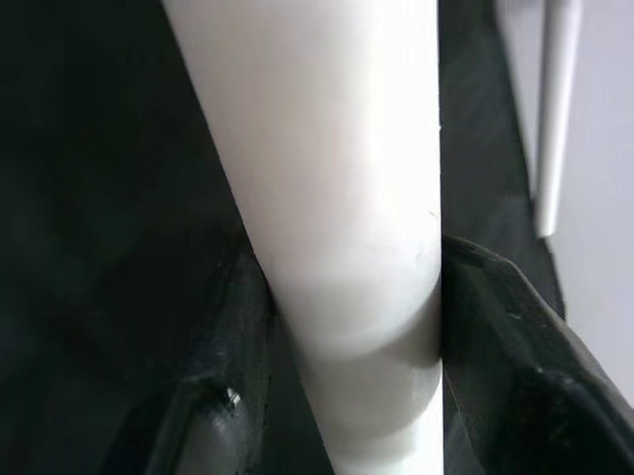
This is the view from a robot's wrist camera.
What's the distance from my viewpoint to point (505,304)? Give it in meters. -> 0.065 m
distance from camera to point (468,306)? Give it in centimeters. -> 7.1 cm
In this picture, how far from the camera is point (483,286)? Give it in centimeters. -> 6.9 cm
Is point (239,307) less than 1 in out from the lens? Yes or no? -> no
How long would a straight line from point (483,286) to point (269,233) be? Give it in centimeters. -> 3.8 cm
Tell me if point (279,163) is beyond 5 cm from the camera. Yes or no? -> yes
